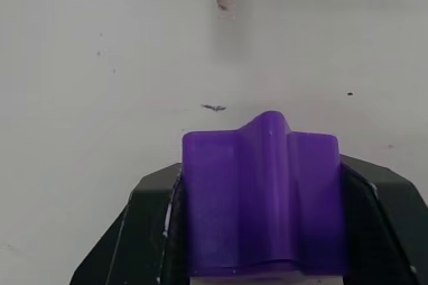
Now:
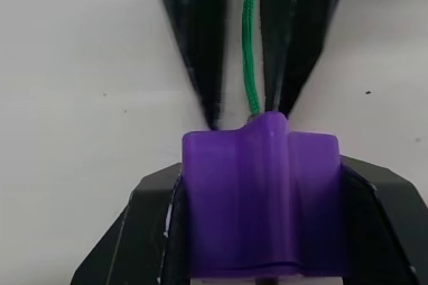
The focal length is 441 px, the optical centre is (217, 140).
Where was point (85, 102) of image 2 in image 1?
[77, 59]
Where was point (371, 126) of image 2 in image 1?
[345, 125]
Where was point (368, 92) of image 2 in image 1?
[347, 93]
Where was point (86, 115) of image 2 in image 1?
[76, 70]
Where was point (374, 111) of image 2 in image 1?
[351, 112]
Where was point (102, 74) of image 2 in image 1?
[99, 37]
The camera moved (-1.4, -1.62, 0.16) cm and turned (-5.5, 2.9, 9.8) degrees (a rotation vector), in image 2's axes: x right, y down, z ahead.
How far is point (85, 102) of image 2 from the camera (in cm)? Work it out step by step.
In image 1: (77, 59)
Lens distortion: small
Without the rotation = (77, 59) rotated by (5.5, -2.9, -9.8) degrees = (33, 41)
Shift in y = 41 − 102 = -61 px
Pixels from centre = 41 − 140 = -99 px
Depth = (focal length × move down − pixels from centre × move ahead) / shift = (441 × (-1.62) − (-99) × 0.16) / (-61) = (-714.42 − (-15.84)) / (-61) = -698.58 / (-61) = 11.5 cm
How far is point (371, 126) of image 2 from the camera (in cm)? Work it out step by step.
In image 1: (345, 125)
Lens distortion: small
Without the rotation = (345, 125) rotated by (5.5, -2.9, -9.8) degrees = (314, 63)
Shift in y = 63 − 126 = -63 px
Pixels from centre = 63 − 140 = -77 px
Depth = (focal length × move down − pixels from centre × move ahead) / shift = (441 × (-1.62) − (-77) × 0.16) / (-63) = (-714.42 − (-12.32)) / (-63) = -702.1 / (-63) = 11.1 cm
